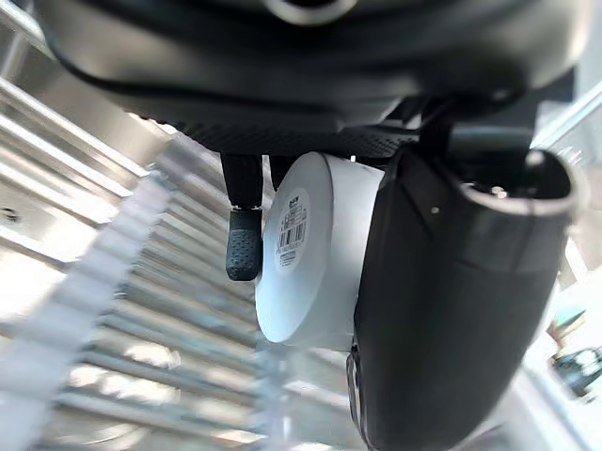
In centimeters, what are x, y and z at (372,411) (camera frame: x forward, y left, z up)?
(6.2, -1.3, -3.8)

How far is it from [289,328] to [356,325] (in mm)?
21

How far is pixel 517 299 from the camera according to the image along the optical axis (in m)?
0.044

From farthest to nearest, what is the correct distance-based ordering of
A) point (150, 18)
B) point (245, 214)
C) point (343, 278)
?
1. point (245, 214)
2. point (343, 278)
3. point (150, 18)

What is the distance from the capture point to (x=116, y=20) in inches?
1.48

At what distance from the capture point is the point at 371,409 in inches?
2.45

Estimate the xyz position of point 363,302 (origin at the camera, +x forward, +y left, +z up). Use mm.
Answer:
(62, -11, -14)

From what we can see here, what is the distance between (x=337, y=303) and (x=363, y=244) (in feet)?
0.053

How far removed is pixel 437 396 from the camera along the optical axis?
0.052 meters

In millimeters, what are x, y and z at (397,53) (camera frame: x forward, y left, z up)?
(39, -11, 26)

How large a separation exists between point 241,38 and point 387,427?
7.5cm

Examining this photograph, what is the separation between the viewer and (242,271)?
127mm

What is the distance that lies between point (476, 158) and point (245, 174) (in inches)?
4.00

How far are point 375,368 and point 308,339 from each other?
2.5cm

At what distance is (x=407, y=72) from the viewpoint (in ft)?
0.137

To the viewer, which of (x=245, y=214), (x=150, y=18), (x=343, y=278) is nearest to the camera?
(x=150, y=18)

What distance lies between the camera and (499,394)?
0.177 feet

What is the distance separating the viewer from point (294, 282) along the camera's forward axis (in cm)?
8.2

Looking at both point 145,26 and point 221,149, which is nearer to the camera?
point 145,26

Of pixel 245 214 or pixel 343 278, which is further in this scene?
pixel 245 214

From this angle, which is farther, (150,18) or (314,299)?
(314,299)

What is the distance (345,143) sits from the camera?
0.264ft

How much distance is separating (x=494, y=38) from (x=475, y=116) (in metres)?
0.010
